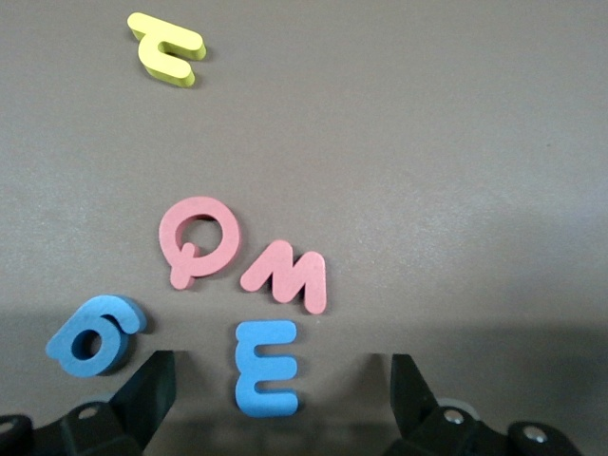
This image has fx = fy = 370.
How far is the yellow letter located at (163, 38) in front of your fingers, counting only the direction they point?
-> 0.3 inches
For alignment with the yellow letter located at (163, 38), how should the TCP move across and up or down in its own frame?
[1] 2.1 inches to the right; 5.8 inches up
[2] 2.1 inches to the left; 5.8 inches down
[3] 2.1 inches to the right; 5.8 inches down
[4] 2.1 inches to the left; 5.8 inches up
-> 4
